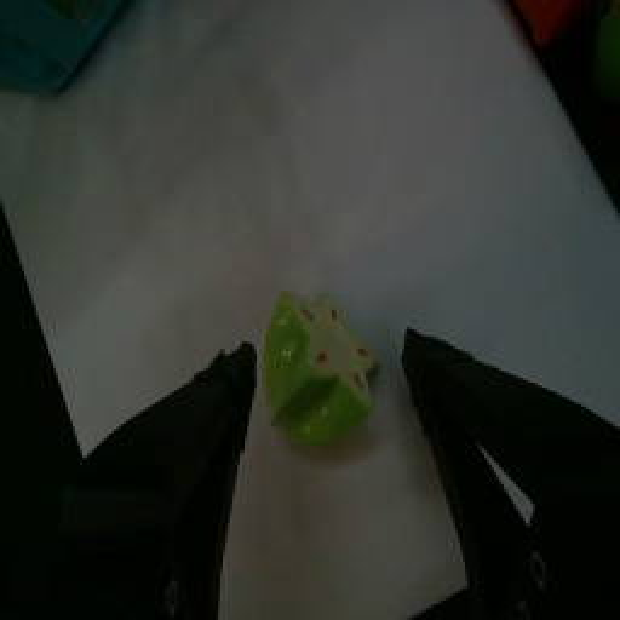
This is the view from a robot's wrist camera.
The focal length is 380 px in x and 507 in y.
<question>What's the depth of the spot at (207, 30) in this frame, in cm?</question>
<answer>roughly 20.4 centimetres</answer>
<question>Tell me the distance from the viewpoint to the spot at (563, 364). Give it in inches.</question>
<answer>roughly 6.0 inches</answer>
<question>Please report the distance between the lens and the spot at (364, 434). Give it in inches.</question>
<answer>roughly 6.7 inches</answer>
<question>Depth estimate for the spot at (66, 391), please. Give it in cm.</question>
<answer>roughly 21.0 centimetres</answer>
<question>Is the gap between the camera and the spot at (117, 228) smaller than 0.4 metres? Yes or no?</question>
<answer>yes</answer>
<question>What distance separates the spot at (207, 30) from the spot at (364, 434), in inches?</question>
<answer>roughly 7.0 inches</answer>
